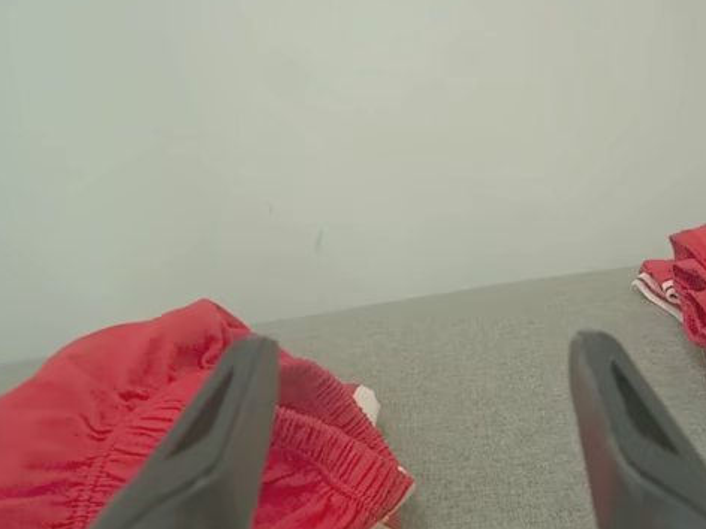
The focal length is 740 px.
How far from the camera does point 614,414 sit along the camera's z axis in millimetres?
87

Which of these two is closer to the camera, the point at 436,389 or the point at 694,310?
the point at 694,310

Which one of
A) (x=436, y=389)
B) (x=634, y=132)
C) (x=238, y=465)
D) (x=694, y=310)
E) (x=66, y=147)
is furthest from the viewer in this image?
(x=66, y=147)

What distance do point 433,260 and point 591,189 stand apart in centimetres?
14.7

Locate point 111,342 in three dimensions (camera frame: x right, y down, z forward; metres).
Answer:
(-0.082, 0.028, 0.263)

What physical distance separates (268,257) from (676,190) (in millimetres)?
353

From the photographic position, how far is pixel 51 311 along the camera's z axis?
0.70 m

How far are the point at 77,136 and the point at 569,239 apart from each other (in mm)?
418

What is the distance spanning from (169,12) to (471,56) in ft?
0.77

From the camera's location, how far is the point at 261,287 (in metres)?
0.66

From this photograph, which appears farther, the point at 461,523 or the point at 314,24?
the point at 314,24

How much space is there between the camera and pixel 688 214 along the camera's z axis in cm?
58.7

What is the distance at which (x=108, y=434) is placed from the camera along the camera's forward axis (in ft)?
0.74

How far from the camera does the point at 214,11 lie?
0.59 metres

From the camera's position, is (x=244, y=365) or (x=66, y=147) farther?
(x=66, y=147)

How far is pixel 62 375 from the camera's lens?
24.2 cm

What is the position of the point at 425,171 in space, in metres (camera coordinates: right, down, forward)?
(0.062, -0.078, 0.609)

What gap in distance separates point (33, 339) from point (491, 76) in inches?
18.78

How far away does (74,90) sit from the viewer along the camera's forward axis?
629mm

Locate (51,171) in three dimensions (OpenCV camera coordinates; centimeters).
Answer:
(-24.9, -7.7, 65.4)

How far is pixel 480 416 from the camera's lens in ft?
1.04

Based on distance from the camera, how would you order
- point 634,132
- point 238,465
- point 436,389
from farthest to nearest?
1. point 634,132
2. point 436,389
3. point 238,465

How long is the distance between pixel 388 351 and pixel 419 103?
10.39 inches
